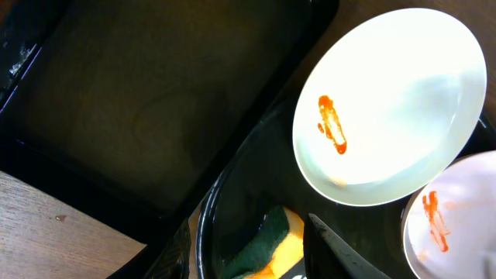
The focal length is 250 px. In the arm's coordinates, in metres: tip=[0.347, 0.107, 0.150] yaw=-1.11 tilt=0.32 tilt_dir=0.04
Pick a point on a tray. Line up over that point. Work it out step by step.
Tray: at (262, 183)
Going straight down, the gripper lands at: (226, 148)
Error right in the picture ≈ 0.038 m
Error up in the picture ≈ -0.039 m
Picture right, in the arm's axes = (cos(yaw), sin(yaw)) = (cos(-1.11), sin(-1.11)) = (0.445, -0.896)
Picture up, in the arm's axes = (-sin(yaw), cos(yaw)) = (0.896, 0.445)
Move = error right × picture right + error up × picture up = 0.038 × (0.445, -0.896) + (-0.039) × (0.896, 0.445) = (-0.018, -0.051) m
New position = tip + move = (0.347, 0.107) + (-0.018, -0.051) = (0.329, 0.056) m
Length of the move = √((-0.018)² + (-0.051)²) = 0.054 m
Lined up before moving (within 0.02 m)? 0.054 ≥ 0.02, so no
